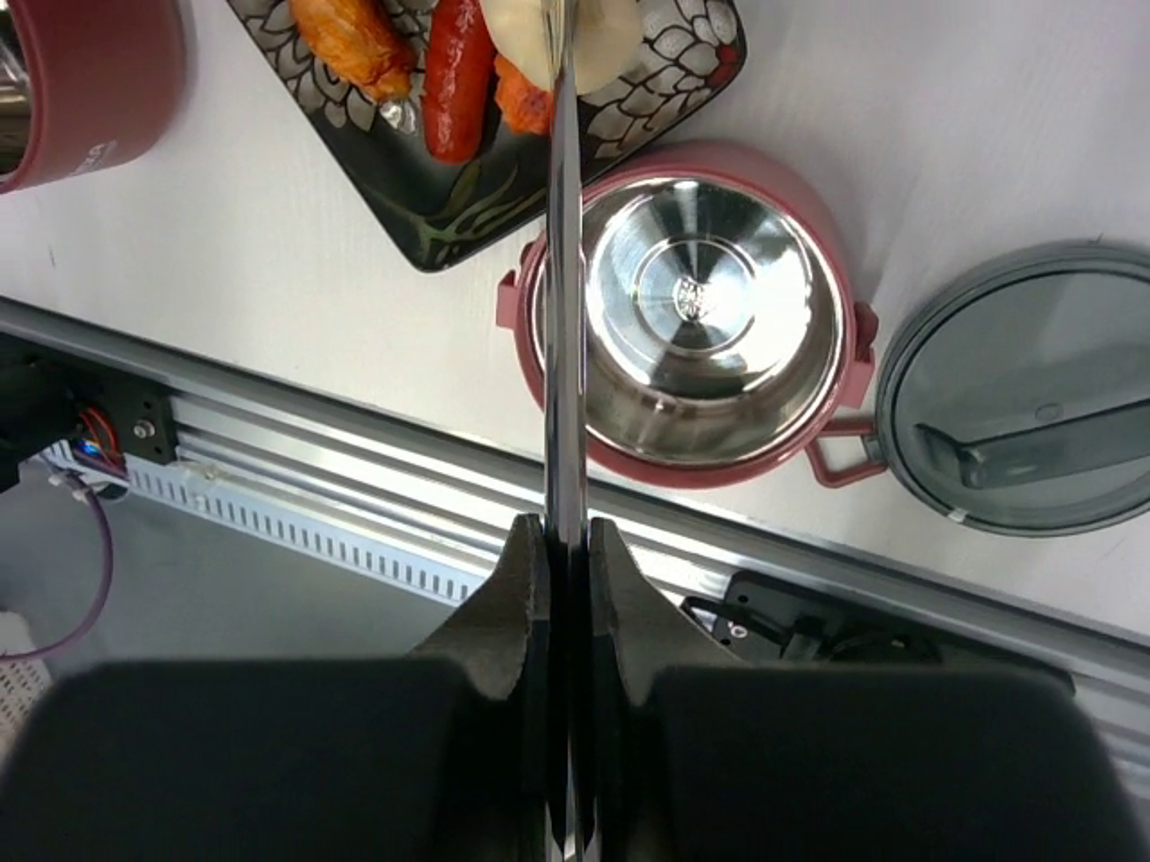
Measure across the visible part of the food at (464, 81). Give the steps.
Real size ≈ 2.7 cm
Edges: (426, 78), (489, 83)
Size in the image = √((489 − 426)² + (83 − 78)²) = 63 px
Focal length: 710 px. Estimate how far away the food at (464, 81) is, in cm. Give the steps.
Distance = focal length × real size / size in the image = 710 × 2.7 / 63 = 30.4 cm
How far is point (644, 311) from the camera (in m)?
0.36
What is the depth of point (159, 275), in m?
0.45
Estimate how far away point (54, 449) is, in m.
0.57
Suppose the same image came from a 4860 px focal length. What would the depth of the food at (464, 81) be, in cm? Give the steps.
Distance = focal length × real size / size in the image = 4860 × 2.7 / 63 = 208.3 cm
